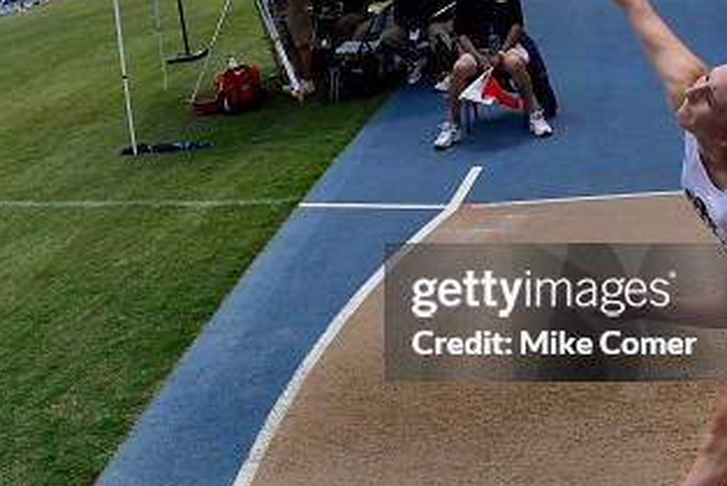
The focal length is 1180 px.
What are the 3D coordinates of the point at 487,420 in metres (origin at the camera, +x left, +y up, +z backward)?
(-0.67, -0.96, -6.58)

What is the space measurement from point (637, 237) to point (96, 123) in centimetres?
917

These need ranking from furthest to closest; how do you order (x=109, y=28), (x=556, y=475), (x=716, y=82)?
(x=109, y=28) → (x=556, y=475) → (x=716, y=82)

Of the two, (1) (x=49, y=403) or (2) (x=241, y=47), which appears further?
(2) (x=241, y=47)

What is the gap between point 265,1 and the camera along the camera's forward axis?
14.8 meters

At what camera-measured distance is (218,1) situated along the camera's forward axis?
25.1m

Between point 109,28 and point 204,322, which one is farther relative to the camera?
point 109,28

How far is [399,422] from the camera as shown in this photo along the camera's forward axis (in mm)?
6668

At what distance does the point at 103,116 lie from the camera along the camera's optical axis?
642 inches

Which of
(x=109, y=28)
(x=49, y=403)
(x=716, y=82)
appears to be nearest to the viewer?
(x=716, y=82)

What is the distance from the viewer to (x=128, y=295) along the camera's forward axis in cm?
931

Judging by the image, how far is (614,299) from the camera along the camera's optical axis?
636cm

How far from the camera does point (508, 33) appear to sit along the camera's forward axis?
11829 mm

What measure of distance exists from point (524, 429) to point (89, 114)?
1163 cm

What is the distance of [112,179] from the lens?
1296cm

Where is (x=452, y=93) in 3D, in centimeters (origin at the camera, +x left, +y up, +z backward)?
(-89, 150, -1186)

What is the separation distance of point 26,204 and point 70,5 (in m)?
22.2

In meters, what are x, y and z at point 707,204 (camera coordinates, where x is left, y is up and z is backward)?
(-1.23, 0.14, -4.37)

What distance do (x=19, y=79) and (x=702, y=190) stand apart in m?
18.7

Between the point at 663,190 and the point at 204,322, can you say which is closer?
the point at 204,322

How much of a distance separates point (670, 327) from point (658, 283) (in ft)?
3.14

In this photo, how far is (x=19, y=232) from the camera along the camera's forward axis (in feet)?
38.5

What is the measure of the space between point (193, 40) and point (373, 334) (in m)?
13.8
